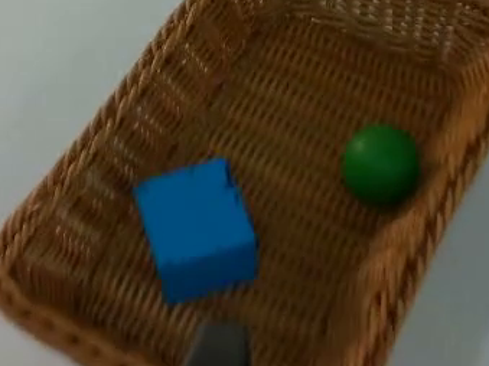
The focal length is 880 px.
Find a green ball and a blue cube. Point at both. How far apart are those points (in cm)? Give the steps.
Green ball: at (380, 164), depth ≈ 46.7 cm
Blue cube: at (194, 215), depth ≈ 43.0 cm
Difference across the image ≈ 10.0 cm
Depth difference = 46.7 - 43.0 = 3.7 cm
Distance = √(difference across the image² + depth difference²) = √(10.0² + 3.7²) = 10.7 cm
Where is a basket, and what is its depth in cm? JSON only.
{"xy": [312, 32], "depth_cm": 55.9}
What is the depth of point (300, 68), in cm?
54.4
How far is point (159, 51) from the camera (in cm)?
49.0
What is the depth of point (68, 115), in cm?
54.5
